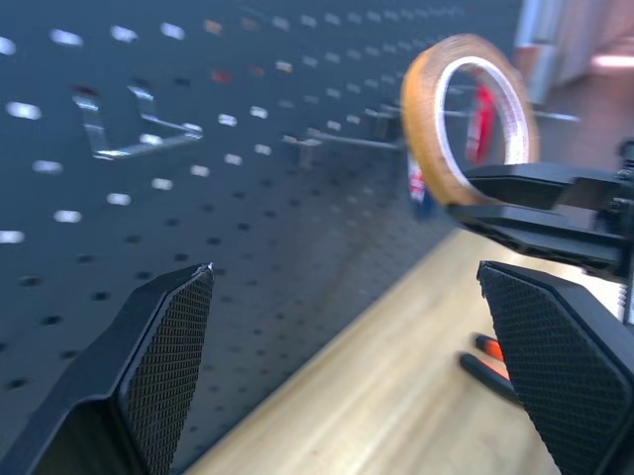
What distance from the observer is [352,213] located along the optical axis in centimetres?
34.1

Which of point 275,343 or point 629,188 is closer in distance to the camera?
point 629,188

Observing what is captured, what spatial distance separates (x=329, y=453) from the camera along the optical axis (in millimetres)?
306

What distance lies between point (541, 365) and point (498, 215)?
0.423 feet

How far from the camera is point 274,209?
10.35 inches

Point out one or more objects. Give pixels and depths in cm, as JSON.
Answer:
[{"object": "tape", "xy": [424, 114], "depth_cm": 19.4}]

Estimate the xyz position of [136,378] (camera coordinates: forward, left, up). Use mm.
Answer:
(60, 28, -22)

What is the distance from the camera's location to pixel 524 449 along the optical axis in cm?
30.7

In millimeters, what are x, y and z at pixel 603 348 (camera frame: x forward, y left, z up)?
(62, -47, -18)

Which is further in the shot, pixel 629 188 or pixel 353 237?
pixel 353 237

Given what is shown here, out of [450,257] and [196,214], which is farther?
[450,257]

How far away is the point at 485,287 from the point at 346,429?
263mm

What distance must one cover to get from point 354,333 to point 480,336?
0.13m

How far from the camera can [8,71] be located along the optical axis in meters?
0.13

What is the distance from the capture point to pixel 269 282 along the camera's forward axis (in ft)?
0.95

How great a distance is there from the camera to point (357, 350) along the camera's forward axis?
394 millimetres

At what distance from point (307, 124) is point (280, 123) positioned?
2.4 centimetres

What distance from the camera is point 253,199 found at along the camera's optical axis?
244 millimetres
